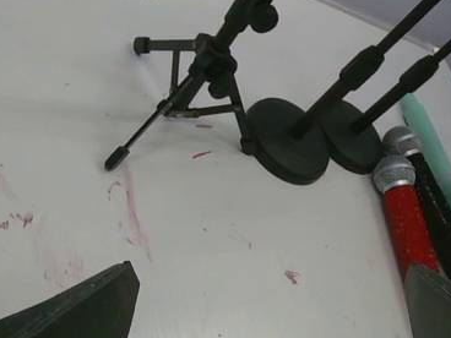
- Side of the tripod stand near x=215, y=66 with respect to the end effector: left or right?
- left
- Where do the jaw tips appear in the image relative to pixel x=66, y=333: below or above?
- above
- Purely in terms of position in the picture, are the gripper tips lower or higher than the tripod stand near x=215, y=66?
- lower
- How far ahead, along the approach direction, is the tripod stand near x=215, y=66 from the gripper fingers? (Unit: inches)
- 10.3 inches
